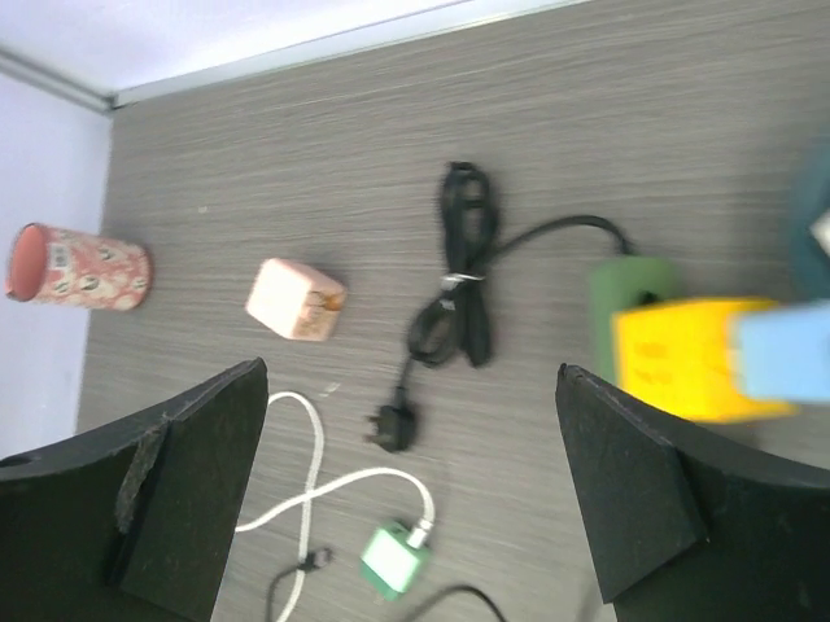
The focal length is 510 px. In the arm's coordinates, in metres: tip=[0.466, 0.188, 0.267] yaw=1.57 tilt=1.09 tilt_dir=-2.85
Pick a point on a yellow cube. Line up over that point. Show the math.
Yellow cube: pixel (676, 353)
Where the gripper would land: (582, 378)
Gap right in the picture: about 0.065 m
Gap up in the picture: about 0.013 m
Picture right, in the arm's axes = (cos(yaw), sin(yaw)) = (cos(1.57), sin(1.57)) = (0.001, 1.000)
Picture up, in the arm's axes = (-sin(yaw), cos(yaw)) = (-1.000, 0.001)
Move = gap right * picture right + gap up * picture up = 0.065 * (0.001, 1.000) + 0.013 * (-1.000, 0.001) = (-0.013, 0.065) m
New position = tip + move = (0.466, 0.188) + (-0.013, 0.065) = (0.453, 0.253) m
Distance to move = sqrt((-0.013)^2 + 0.065^2) = 0.066 m
Lined up before the move (within 0.02 m)? 0.066 >= 0.02, so no
